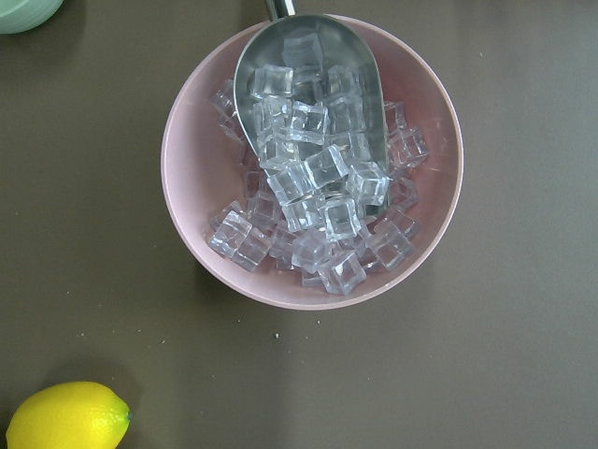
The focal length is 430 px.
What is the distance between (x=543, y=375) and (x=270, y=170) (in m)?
0.280

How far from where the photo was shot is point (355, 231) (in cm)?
29.0

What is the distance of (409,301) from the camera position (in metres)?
0.368

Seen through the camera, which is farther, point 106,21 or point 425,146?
point 106,21

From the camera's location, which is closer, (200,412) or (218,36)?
(200,412)

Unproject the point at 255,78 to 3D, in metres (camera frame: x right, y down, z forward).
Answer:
(-0.031, -0.101, 0.300)

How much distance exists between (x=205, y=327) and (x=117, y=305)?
0.267 ft

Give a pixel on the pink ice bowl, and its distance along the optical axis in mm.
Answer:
[308,159], 292 mm

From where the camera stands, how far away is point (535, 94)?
0.381 m

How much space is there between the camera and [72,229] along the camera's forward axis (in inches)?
15.42

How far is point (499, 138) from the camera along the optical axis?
0.379 m

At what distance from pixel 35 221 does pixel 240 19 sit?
0.872 feet

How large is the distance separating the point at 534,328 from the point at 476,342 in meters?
0.050

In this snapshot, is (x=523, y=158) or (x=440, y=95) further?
(x=523, y=158)

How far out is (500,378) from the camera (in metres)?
0.357

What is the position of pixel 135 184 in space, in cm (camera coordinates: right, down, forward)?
(-14.9, -3.5, 39.3)

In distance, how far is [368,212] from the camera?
0.984 feet

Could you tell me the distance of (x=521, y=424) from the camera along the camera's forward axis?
352 millimetres
